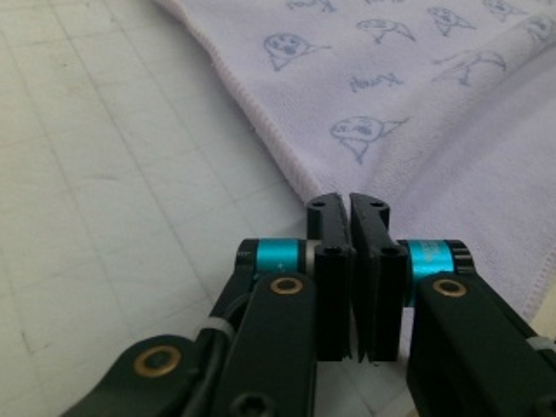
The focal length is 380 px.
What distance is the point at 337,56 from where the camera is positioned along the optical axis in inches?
6.53

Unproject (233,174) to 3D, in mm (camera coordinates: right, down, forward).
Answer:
(-15, -11, 128)

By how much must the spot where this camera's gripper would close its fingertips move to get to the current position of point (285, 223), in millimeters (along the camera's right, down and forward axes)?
(-16, -3, 7)

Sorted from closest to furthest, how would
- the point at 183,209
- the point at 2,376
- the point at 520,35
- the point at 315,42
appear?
the point at 2,376
the point at 183,209
the point at 315,42
the point at 520,35

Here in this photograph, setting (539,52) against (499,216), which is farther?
(539,52)

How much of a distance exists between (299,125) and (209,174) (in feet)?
0.113

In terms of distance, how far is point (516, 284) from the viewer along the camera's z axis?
106 millimetres

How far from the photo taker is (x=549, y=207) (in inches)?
5.59

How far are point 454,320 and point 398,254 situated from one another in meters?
0.017

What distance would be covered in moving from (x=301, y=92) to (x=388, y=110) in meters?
0.037

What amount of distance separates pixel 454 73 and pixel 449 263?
12.7 cm

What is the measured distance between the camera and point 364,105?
149mm

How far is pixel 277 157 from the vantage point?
0.123 meters

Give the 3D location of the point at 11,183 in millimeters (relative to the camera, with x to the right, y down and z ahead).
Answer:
(-77, -7, 115)

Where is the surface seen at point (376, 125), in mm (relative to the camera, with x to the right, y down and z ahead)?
(37, -31, 139)

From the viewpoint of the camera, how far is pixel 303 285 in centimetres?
6.8

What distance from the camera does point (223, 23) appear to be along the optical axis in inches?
6.49

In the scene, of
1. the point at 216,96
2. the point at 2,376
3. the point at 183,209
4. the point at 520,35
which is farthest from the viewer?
the point at 520,35

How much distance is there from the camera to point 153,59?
154 millimetres

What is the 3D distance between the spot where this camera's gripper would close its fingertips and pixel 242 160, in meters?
0.044

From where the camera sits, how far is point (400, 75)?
167mm

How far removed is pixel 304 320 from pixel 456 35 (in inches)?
7.84

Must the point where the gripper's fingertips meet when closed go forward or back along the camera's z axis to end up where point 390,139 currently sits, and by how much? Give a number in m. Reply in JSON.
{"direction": "forward", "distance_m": 0.021}

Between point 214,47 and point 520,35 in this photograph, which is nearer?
point 214,47

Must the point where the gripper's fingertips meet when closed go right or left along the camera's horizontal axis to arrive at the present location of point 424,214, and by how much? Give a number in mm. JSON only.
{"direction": "right", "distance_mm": 29}

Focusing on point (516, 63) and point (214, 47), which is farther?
point (516, 63)

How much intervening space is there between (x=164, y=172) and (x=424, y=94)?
0.112m
